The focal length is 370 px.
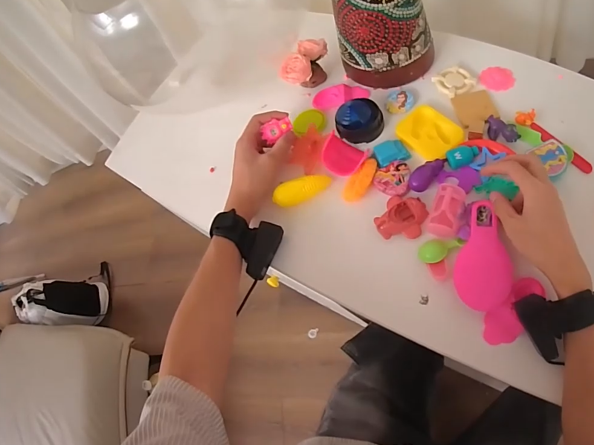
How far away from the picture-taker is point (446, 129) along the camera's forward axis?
454 mm

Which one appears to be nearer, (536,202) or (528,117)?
(536,202)

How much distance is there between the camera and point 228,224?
1.450 feet

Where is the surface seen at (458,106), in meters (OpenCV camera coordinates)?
(0.218, -0.167, 0.469)

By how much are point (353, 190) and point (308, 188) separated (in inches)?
2.31

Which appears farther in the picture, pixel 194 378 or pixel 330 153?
pixel 330 153

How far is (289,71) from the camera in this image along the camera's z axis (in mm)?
541

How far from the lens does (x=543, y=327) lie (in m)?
0.299

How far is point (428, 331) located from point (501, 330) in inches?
3.27

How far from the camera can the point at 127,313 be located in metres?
1.312

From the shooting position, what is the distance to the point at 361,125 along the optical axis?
48.6cm

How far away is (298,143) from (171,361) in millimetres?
332

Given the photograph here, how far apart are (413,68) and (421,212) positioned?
0.232 m

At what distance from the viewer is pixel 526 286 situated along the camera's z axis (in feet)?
1.122

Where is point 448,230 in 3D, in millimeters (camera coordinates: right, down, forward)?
(170, 9, 397)

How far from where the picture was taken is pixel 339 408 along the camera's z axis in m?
0.514

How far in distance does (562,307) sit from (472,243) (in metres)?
0.126

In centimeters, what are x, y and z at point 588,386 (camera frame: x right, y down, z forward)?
(26.3, 15.6, 24.2)

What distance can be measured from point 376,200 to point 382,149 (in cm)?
7.0

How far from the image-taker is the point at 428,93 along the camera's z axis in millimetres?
495
